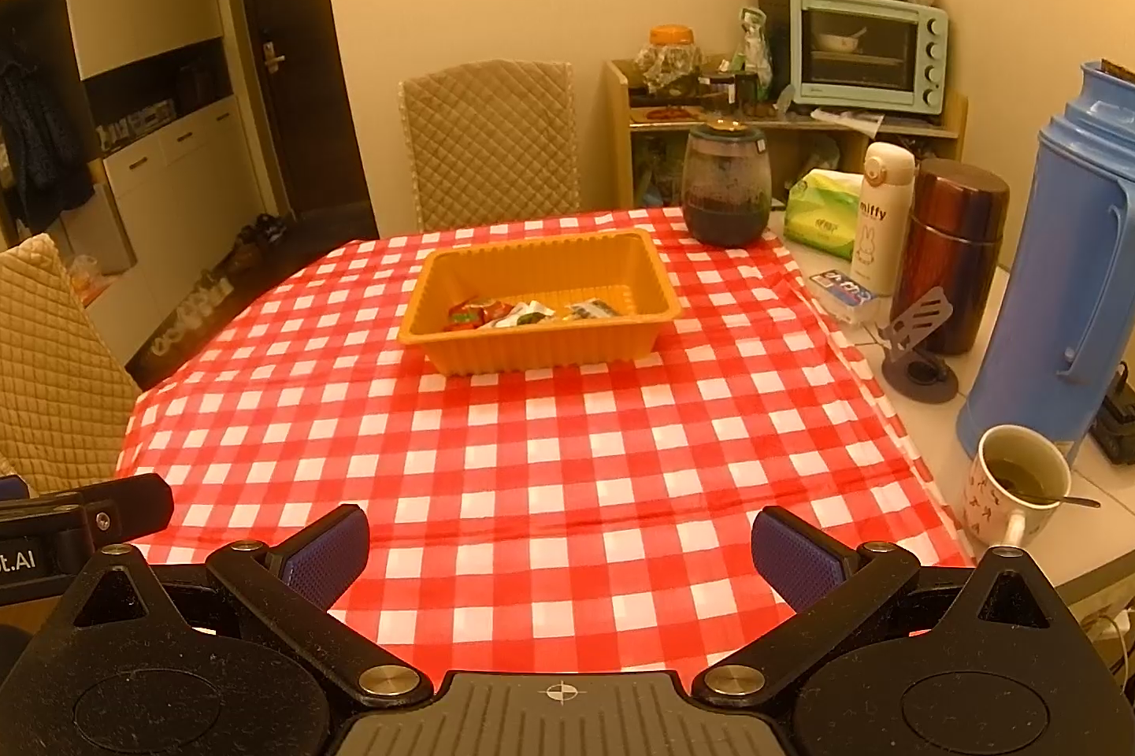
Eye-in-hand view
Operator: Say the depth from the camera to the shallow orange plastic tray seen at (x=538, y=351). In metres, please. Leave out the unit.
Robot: 0.585
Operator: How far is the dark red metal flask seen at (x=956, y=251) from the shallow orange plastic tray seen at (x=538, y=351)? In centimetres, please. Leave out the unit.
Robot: 45.1
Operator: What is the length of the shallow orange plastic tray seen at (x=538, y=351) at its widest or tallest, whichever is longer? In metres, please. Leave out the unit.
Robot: 0.277
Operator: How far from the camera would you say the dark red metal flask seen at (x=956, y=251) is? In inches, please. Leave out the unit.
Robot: 19.7
